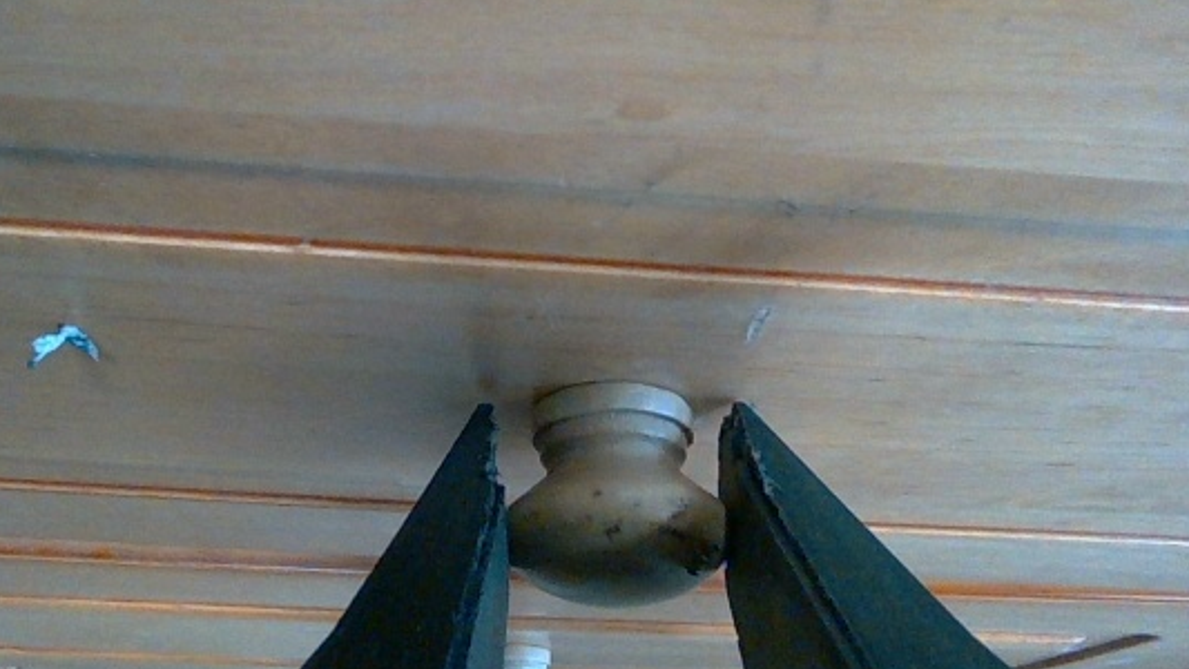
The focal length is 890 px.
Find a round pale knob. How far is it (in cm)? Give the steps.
Position in the image: (616, 498)
Endpoints: (617, 382), (617, 605)
Span in the image = 605 - 382 = 223 px
Real span ≈ 2.2 cm
Depth = focal length * real span / span in the image = 890 * 2.2 / 223 = 8.8 cm
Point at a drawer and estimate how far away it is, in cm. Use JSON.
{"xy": [250, 130], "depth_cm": 6.3}
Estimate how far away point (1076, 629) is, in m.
0.201
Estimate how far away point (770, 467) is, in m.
0.081
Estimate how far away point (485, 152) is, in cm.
6.4
